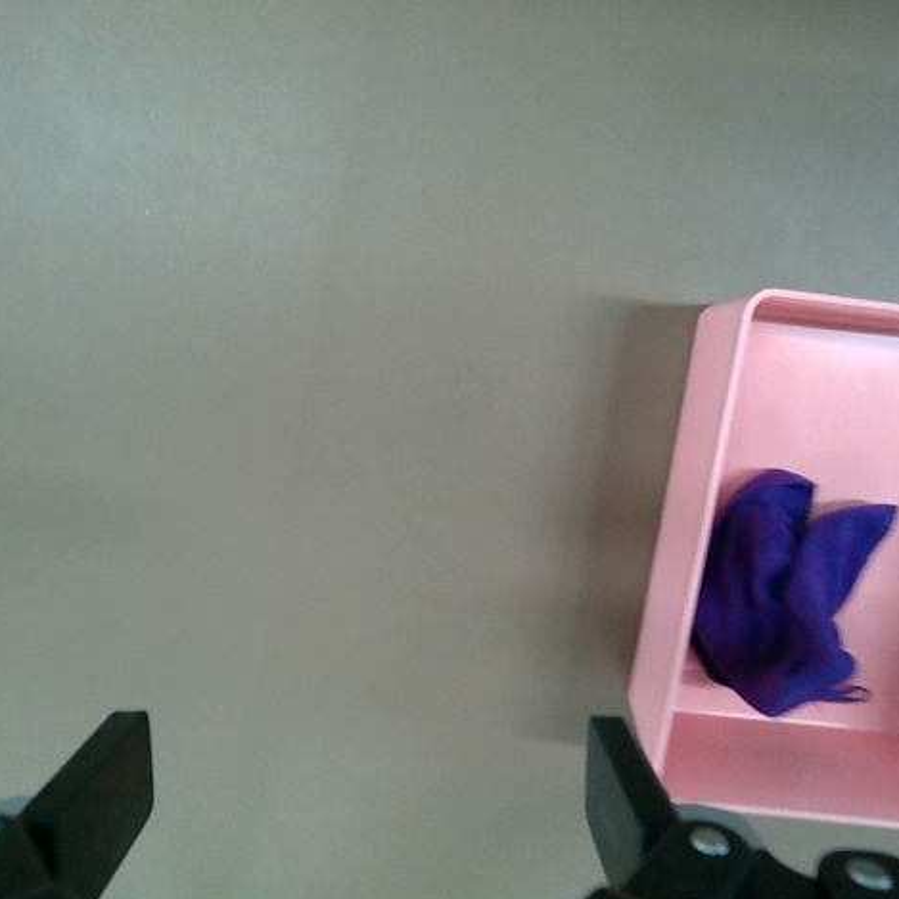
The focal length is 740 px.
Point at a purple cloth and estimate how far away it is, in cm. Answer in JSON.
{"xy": [781, 574], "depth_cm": 49.4}
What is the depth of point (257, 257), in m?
0.494
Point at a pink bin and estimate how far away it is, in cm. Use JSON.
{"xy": [896, 403], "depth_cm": 50.6}
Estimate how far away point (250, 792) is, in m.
0.585
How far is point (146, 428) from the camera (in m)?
0.522
